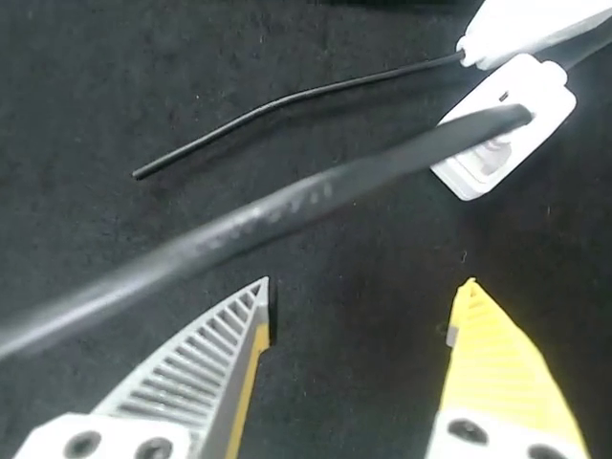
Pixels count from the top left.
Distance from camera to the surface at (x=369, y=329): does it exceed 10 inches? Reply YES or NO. NO.
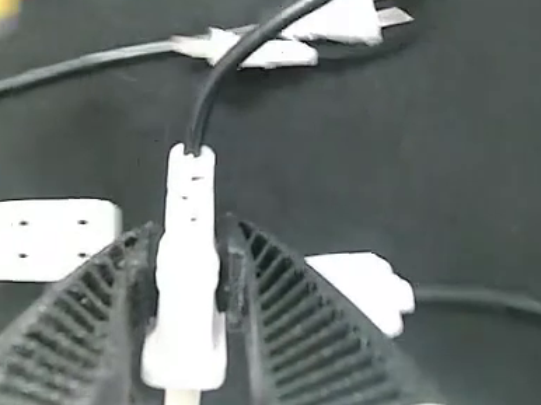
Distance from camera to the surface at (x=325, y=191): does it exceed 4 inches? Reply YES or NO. YES.
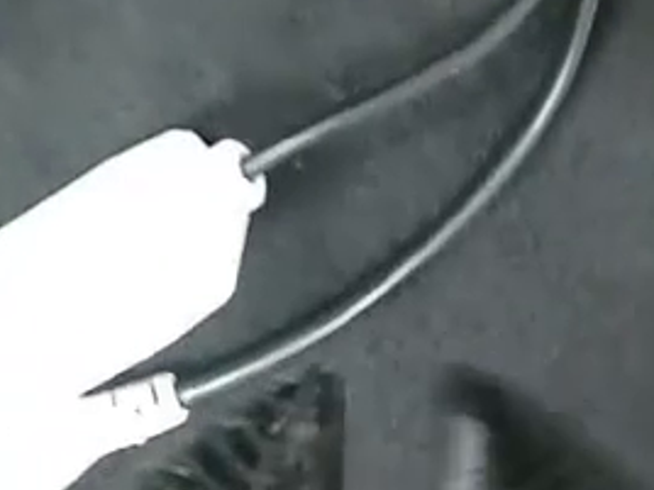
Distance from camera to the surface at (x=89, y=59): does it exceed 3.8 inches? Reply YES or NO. YES.
